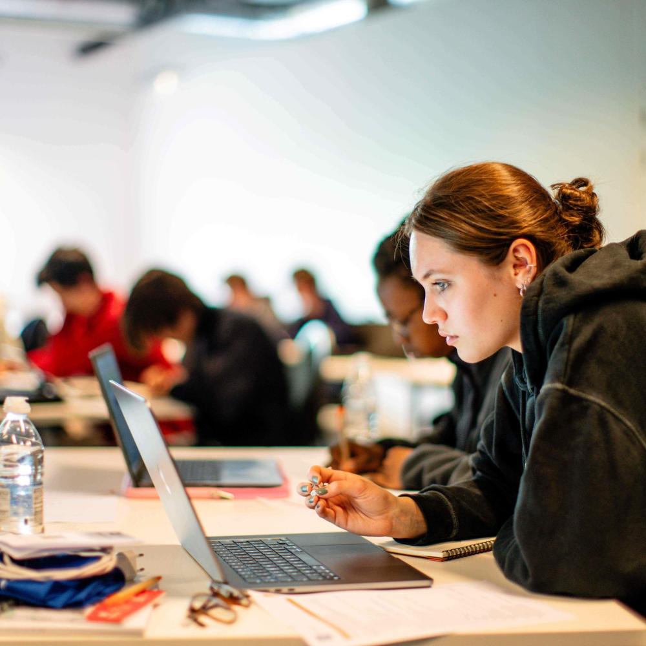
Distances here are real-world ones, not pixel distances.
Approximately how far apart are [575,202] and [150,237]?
320 inches

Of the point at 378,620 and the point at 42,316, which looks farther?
the point at 42,316

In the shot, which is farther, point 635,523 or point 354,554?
point 354,554

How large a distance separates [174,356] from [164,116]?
3679 millimetres

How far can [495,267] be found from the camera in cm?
117

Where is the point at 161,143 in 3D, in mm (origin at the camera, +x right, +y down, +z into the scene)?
(-1728, -1922, 8703)

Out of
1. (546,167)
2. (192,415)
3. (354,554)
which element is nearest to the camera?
(354,554)

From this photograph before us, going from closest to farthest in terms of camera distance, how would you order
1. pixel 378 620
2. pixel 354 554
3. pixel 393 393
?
pixel 378 620 < pixel 354 554 < pixel 393 393

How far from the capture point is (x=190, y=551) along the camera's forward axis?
3.67ft

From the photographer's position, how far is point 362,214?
6.64m

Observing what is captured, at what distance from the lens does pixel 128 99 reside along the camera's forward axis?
904cm

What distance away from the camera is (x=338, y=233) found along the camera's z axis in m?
7.07

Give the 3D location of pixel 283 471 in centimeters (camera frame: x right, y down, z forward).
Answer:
(-9, 34, 189)

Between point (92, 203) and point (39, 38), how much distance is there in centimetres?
177

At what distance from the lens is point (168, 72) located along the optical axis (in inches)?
332

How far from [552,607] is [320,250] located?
21.2 feet

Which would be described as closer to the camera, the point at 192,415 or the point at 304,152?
the point at 192,415

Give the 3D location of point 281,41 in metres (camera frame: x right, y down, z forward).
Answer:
(-0.38, -2.55, 7.36)

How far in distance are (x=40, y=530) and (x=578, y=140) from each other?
2.07 m

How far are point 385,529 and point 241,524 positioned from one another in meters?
0.28

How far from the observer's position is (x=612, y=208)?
2.08 metres

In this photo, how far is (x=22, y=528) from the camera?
47.4 inches

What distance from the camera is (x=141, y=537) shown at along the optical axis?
1271 mm
